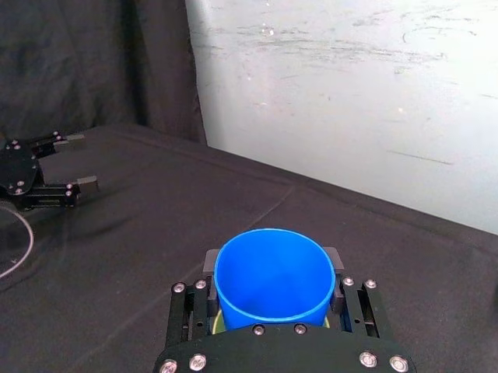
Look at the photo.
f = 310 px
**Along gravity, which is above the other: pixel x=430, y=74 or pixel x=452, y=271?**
pixel x=430, y=74

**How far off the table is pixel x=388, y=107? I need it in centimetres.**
about 4.3 centimetres

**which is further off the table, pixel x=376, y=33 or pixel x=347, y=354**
pixel x=376, y=33

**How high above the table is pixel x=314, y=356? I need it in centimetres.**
about 13.6 centimetres

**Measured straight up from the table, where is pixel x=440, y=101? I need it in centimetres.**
about 6.6 centimetres

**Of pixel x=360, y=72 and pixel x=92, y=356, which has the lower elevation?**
pixel x=92, y=356

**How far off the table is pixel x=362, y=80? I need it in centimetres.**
about 9.0 centimetres

